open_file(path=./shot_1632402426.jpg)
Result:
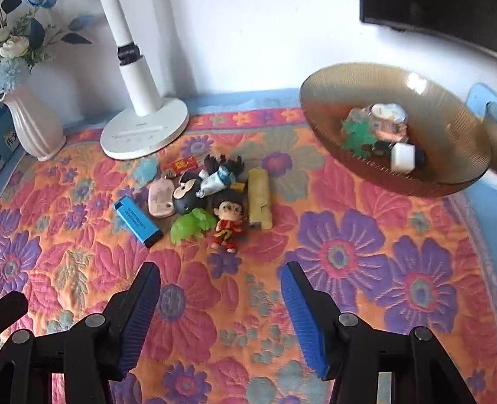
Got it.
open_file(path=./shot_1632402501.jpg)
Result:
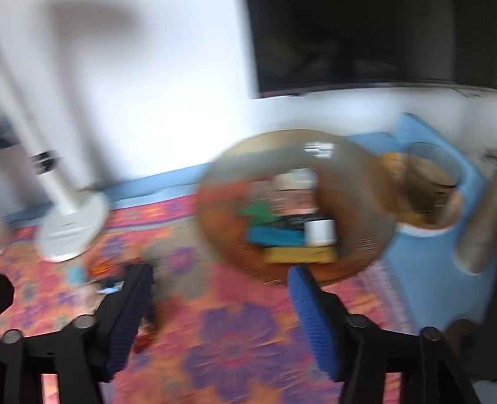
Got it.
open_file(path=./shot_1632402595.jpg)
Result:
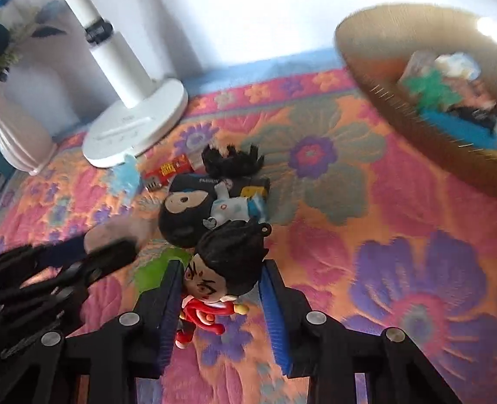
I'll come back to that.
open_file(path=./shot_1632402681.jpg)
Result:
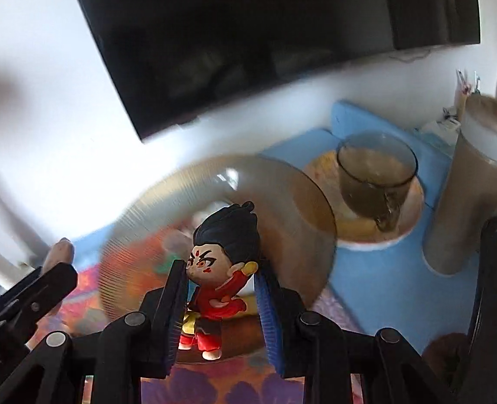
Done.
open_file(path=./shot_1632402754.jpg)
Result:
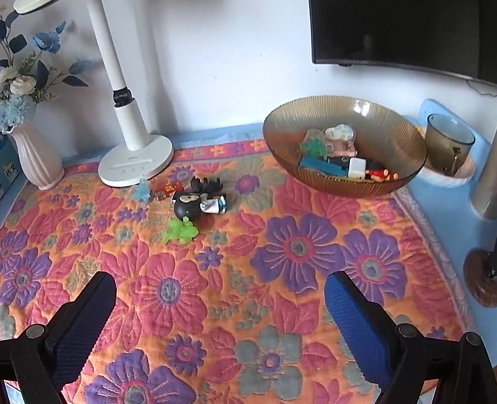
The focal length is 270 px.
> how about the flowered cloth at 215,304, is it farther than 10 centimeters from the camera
Yes.
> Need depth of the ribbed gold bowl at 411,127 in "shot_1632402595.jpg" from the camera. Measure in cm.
11.9 centimeters.
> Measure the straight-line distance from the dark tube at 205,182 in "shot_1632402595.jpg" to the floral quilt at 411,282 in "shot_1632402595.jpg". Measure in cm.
15.1 centimeters.
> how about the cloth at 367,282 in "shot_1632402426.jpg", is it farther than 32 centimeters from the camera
No.
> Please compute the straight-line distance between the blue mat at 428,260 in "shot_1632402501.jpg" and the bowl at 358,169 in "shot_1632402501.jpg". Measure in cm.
17.3 centimeters.
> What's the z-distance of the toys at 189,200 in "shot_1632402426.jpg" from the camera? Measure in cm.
26.3 centimeters.
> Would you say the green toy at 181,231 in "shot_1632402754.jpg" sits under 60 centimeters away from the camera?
Yes.
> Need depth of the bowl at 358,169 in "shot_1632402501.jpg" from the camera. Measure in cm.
37.9 centimeters.
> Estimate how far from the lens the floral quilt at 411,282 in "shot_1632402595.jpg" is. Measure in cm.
12.7 centimeters.
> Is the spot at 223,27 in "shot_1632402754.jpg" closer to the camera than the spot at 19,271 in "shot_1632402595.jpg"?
No.
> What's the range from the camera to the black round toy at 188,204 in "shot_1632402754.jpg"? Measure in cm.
34.4 centimeters.
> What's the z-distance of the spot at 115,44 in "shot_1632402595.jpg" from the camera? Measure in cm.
25.0 centimeters.
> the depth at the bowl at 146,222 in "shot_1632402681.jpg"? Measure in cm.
34.8 centimeters.
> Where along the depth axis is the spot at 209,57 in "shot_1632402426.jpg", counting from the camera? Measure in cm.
43.0 centimeters.
